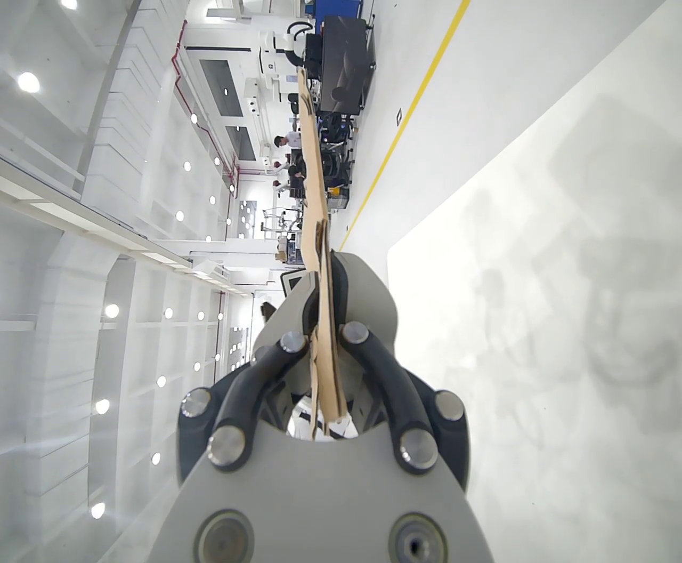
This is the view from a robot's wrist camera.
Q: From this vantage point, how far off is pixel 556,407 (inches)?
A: I'd say 9.2 in.
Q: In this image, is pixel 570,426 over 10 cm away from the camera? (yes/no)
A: yes
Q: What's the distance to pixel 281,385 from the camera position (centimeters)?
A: It's 8.0 cm away.
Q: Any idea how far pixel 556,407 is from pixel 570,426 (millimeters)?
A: About 21 mm.
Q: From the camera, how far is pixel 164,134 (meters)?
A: Estimated at 5.293 m.
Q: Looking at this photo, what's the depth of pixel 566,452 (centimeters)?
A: It's 21.7 cm away.
